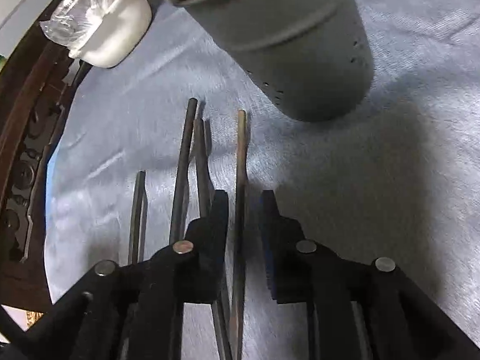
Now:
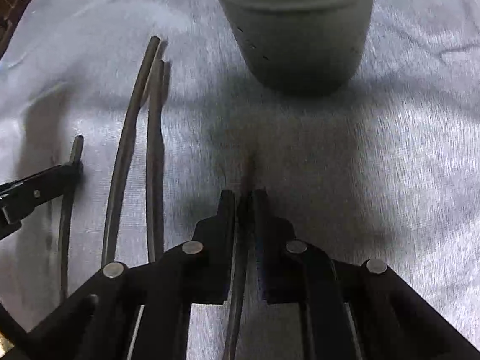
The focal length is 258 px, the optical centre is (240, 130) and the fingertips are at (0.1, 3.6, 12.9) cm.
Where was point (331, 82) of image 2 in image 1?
[348, 98]
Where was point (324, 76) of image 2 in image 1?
[339, 94]
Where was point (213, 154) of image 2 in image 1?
[257, 189]
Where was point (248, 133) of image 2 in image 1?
[285, 164]
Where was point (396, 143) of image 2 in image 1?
[424, 137]
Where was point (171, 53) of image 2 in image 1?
[210, 110]
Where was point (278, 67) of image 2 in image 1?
[294, 97]
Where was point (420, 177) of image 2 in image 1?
[458, 164]
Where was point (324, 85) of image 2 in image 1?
[343, 102]
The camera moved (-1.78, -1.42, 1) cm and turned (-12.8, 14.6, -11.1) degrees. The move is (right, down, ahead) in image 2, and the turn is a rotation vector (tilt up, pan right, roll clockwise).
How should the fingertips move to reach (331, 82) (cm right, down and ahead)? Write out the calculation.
Match in image 1: (348, 98)
Lens distortion: small
With the camera's turn undone = (348, 98) rotated by (12.8, -14.6, 11.1) degrees = (289, 57)
Shift in x = 289 - 331 = -42 px
Pixels from centre = 289 - 240 = 49 px
Depth = (focal length * move right - pixels from centre * move ahead) / shift = (258 * (-1.78) - 49 * 1) / (-42) = (-459.24 - 49) / (-42) = -508.24 / (-42) = 12.1 cm
Right of the camera: about 4.5 cm
Down from the camera: about -2.4 cm
From the fingertips = (right, down, depth) - fingertips = (4.5, -2.4, 12.1) - (0.1, 3.6, 12.9) = (4.4, -6.0, -0.8) cm
Between the fingers? no
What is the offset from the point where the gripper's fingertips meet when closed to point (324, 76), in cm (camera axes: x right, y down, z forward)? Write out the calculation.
Match in image 1: (339, 94)
Lens distortion: small
With the camera's turn undone = (339, 94) rotated by (12.8, -14.6, 11.1) degrees = (282, 51)
Shift in x = 282 - 324 = -42 px
Pixels from centre = 282 - 240 = 42 px
Depth = (focal length * move right - pixels from centre * move ahead) / shift = (258 * (-1.78) - 42 * 1) / (-42) = (-459.24 - 42) / (-42) = -501.24 / (-42) = 11.9 cm
Right of the camera: about 4.1 cm
Down from the camera: about -2.6 cm
From the fingertips = (right, down, depth) - fingertips = (4.1, -2.6, 11.9) - (0.1, 3.6, 12.9) = (4.0, -6.2, -1.0) cm
Between the fingers? no
